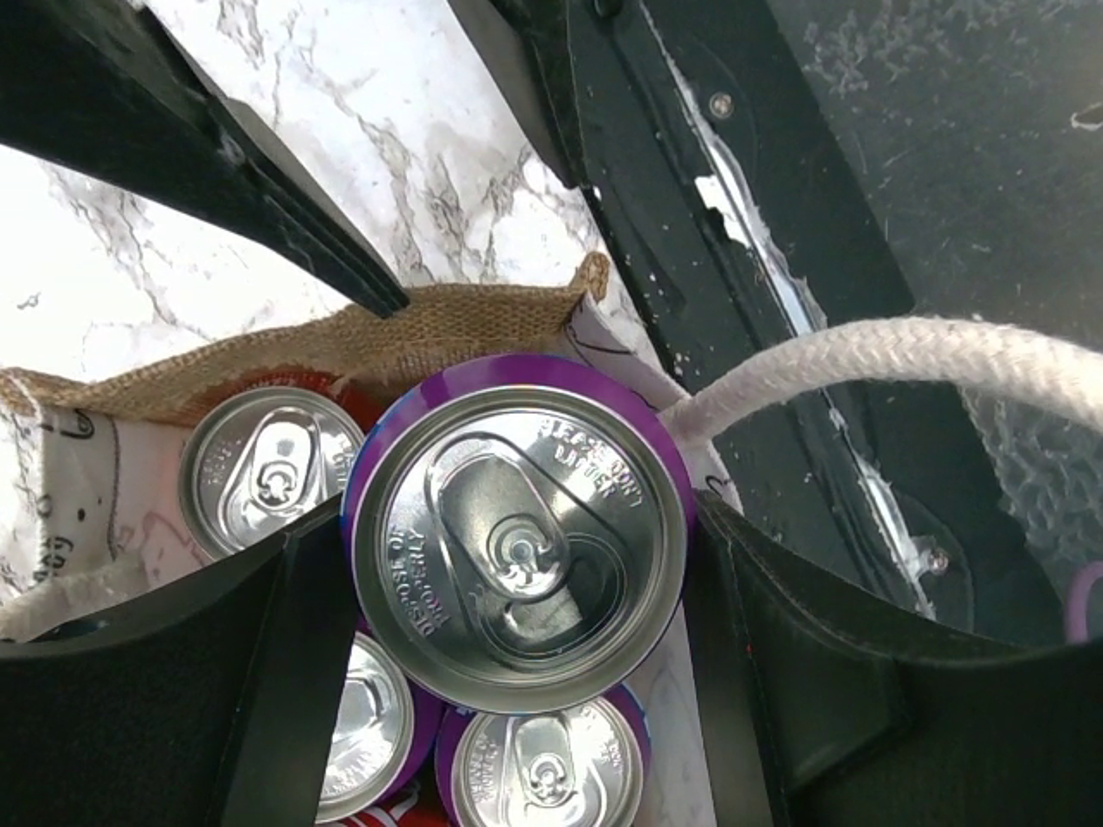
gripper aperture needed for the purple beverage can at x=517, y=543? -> 5.5 cm
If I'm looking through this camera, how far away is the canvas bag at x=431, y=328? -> 16.8 cm
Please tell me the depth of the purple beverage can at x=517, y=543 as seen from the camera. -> 10.9 cm
